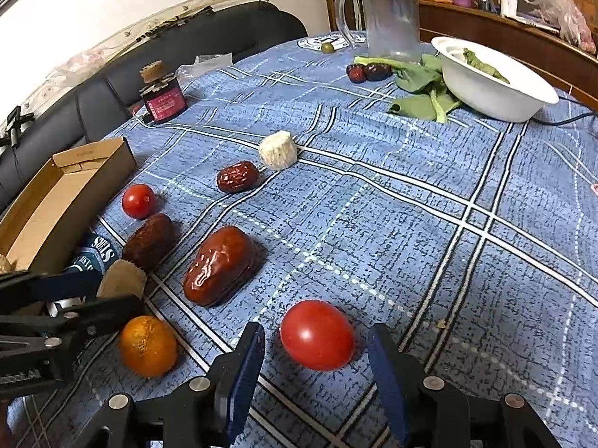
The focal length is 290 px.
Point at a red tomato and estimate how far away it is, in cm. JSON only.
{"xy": [316, 333], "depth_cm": 10.9}
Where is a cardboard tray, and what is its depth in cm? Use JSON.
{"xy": [99, 170], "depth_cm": 21.2}
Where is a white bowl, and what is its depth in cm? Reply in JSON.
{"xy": [514, 101], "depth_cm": 18.8}
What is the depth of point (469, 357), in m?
0.115
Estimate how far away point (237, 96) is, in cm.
32.5
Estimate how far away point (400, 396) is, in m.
0.073
